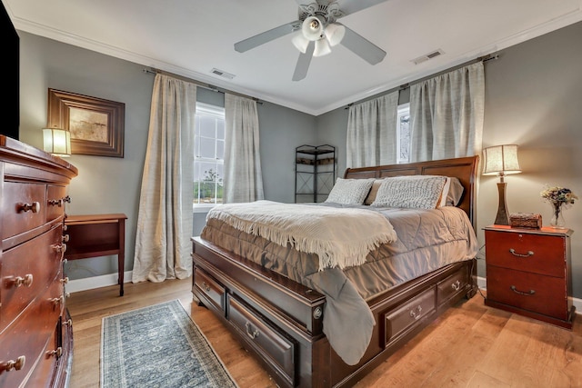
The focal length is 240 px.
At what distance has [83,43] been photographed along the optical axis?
8.50ft

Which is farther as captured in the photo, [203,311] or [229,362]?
[203,311]

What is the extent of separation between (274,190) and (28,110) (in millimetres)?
3008

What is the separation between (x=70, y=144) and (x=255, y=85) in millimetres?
2368

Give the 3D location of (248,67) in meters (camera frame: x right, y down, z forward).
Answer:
(-0.55, -1.63, 3.12)

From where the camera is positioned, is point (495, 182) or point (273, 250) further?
point (495, 182)

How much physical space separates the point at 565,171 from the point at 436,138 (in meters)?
1.14

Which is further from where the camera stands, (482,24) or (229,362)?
(482,24)

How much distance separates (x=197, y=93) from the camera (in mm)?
3383

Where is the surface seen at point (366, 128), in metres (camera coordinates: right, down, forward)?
(1.19, -1.02, 3.78)

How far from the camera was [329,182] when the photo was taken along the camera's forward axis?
4523 millimetres

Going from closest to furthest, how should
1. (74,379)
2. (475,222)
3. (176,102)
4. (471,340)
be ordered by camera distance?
(74,379)
(471,340)
(475,222)
(176,102)

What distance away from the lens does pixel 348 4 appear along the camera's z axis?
1.69 m

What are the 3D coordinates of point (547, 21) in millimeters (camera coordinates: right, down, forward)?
(2382, -1602, 2242)

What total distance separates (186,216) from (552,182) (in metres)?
3.98

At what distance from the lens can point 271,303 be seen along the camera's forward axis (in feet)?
4.41

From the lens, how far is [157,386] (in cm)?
131

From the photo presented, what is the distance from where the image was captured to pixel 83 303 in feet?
7.54

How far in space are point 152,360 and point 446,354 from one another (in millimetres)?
1878

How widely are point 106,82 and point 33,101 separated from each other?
0.69 metres

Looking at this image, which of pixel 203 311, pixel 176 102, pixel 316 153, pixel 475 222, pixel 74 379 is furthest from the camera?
pixel 316 153

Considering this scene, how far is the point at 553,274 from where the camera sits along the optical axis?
6.29 feet

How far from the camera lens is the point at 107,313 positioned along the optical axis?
2.09m
